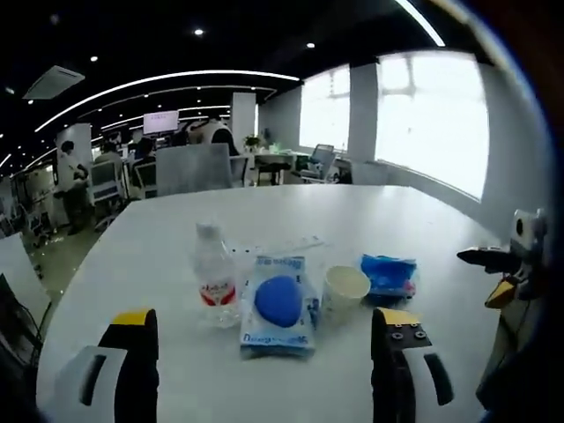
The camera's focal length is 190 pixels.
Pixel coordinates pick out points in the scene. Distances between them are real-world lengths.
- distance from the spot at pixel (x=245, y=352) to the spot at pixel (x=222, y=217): 19 inches.
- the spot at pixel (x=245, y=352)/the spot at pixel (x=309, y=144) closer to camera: The spot at pixel (x=245, y=352).
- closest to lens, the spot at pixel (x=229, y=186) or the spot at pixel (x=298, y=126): The spot at pixel (x=229, y=186).
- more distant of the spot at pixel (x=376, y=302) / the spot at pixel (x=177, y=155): The spot at pixel (x=177, y=155).
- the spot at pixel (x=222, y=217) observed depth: 25 inches.
